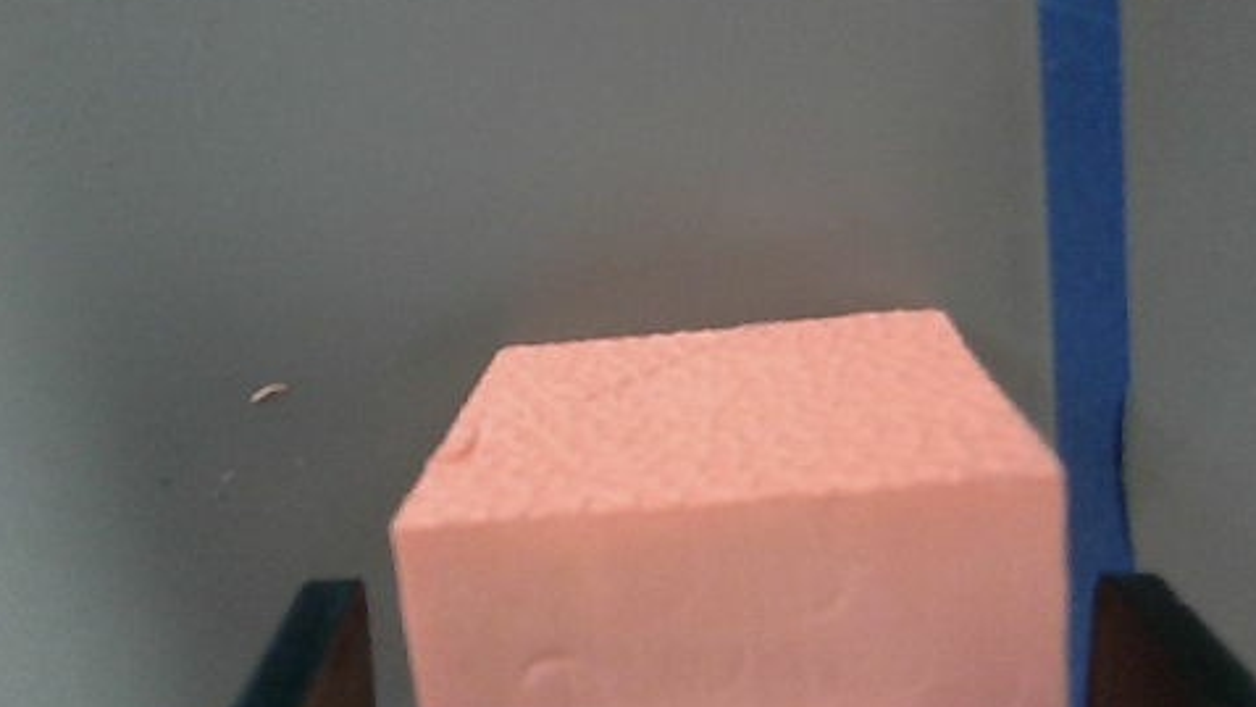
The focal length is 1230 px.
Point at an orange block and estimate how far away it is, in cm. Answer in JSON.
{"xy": [737, 579], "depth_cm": 10.8}
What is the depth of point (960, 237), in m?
0.160
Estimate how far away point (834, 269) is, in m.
0.162
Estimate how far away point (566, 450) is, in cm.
12.3
